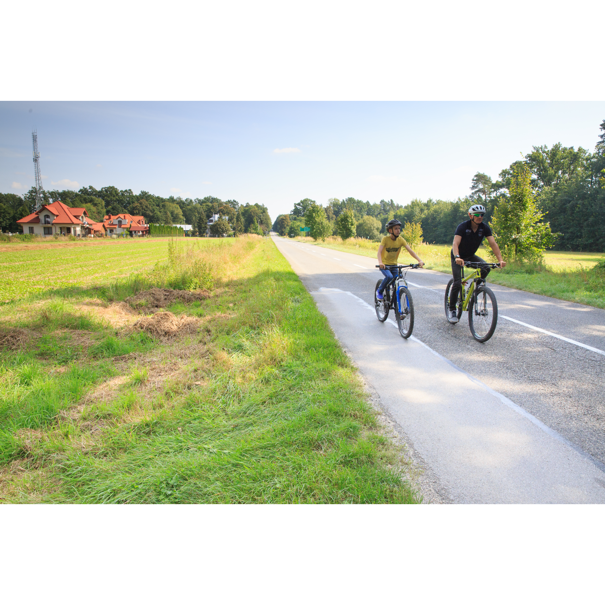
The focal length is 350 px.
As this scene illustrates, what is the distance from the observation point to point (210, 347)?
19.1 ft

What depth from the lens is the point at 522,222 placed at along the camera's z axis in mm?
14945

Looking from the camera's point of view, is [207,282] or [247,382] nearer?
[247,382]

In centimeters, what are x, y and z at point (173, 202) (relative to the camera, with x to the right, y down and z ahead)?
(-1004, -783, 2722)

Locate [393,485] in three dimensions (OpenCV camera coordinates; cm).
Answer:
(63, 127, 243)

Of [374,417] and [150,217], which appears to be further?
[150,217]

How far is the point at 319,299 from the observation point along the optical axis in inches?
392

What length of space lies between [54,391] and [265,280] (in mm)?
8694

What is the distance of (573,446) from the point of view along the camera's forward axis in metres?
2.93

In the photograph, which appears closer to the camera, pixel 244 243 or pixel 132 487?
pixel 132 487

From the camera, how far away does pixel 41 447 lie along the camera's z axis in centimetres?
323

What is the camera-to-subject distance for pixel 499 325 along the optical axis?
668 centimetres

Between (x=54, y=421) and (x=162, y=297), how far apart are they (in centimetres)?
657

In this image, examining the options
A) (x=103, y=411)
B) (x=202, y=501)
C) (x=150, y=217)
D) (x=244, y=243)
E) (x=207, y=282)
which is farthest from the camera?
(x=244, y=243)

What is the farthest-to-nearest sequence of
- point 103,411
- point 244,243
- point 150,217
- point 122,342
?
point 244,243, point 150,217, point 122,342, point 103,411

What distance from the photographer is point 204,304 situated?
31.5 ft

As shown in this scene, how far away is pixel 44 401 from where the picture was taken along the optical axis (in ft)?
13.0

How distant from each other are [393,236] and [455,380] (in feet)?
11.4

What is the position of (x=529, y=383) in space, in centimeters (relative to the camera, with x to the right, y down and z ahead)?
(271, 97, 417)

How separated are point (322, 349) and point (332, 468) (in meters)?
2.65

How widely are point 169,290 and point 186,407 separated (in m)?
7.59

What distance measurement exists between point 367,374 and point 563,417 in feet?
6.84

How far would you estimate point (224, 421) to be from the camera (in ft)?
11.4
